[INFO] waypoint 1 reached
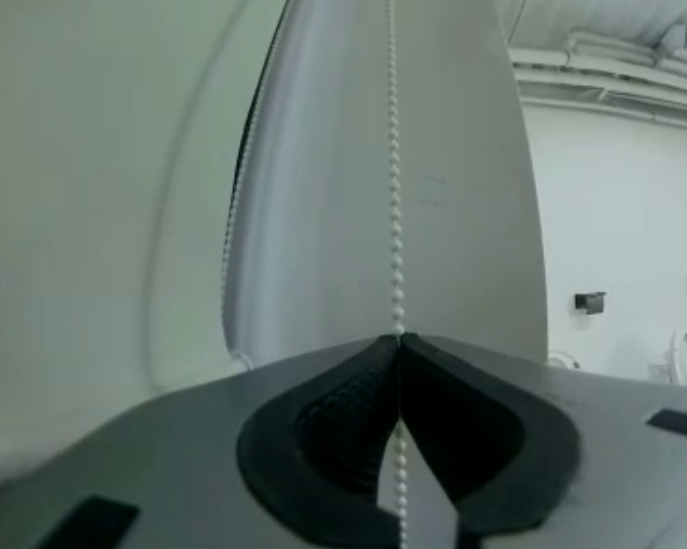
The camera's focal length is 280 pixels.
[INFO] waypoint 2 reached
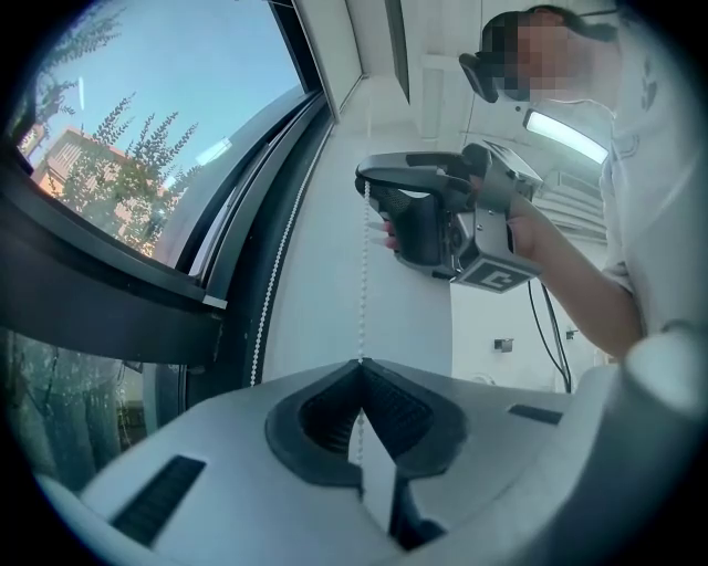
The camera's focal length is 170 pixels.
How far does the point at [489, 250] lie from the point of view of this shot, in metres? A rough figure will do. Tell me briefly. Somewhere near 0.1 metres.
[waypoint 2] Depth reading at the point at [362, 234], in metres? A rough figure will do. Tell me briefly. I'd say 0.2 metres.
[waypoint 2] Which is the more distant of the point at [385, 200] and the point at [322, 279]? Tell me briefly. The point at [322, 279], I'd say.
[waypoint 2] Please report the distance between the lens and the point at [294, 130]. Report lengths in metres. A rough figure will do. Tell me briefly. Somewhere near 0.3 metres.
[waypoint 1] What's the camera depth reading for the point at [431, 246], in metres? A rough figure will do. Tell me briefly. 0.2 metres or so.
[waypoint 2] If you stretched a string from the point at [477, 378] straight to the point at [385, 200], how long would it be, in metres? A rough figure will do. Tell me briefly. Roughly 1.7 metres.
